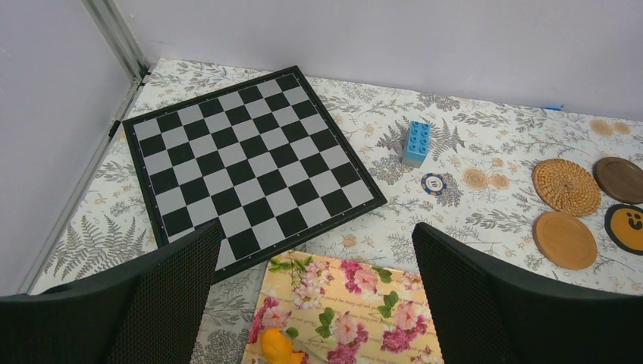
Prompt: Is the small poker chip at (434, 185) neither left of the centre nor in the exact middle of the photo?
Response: yes

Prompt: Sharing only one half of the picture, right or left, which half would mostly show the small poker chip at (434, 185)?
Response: right

